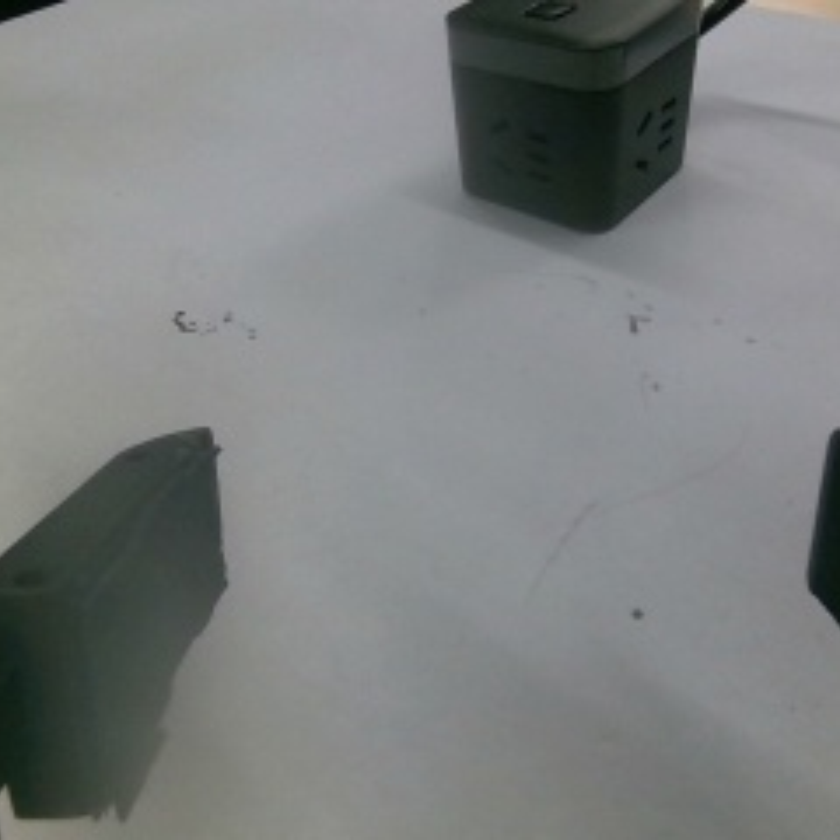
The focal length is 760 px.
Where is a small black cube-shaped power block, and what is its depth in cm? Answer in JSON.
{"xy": [575, 71], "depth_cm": 20.2}
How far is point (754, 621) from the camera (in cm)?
14.1
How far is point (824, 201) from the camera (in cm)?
23.4
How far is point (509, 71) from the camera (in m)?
0.216
